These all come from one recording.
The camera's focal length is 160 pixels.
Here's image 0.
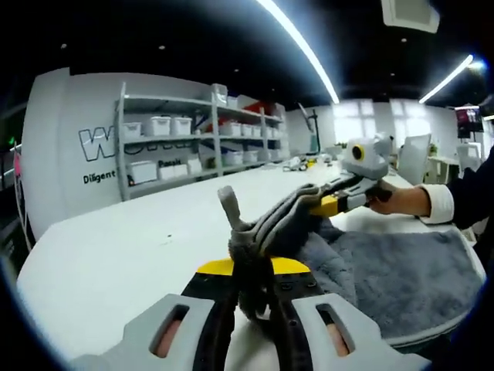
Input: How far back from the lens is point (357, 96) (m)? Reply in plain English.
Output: The range from the camera to point (357, 96) is 4.51 meters.
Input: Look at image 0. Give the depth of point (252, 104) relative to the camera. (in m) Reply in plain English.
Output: The estimated depth of point (252, 104) from the camera is 4.60 meters.
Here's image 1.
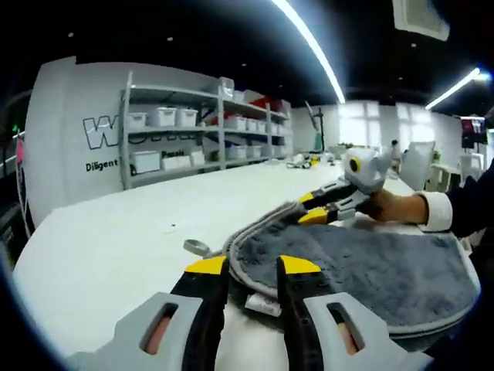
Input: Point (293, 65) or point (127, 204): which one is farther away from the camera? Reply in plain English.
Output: Seen from the camera, of point (293, 65) and point (127, 204) the further one is point (293, 65).
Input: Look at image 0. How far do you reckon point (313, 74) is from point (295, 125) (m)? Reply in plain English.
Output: Measured point to point, point (313, 74) and point (295, 125) are 2.75 meters apart.
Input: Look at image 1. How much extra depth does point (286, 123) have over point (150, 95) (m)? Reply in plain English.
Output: Along the viewing axis, point (286, 123) lies beyond point (150, 95) by 3.16 meters.
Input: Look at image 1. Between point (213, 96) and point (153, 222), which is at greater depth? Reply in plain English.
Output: Of point (213, 96) and point (153, 222), the camera is farther from point (213, 96).
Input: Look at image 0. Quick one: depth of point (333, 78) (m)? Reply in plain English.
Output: The distance between the lens and point (333, 78) is 3.47 meters.
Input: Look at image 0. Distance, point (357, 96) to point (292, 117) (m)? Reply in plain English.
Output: In the real scene, point (357, 96) and point (292, 117) are separated by 2.83 meters, point to point.
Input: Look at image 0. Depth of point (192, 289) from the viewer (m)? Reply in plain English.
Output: Point (192, 289) sits 0.07 meters from the camera.
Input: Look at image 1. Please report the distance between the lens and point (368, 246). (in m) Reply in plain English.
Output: From the lens, point (368, 246) is about 0.15 meters away.
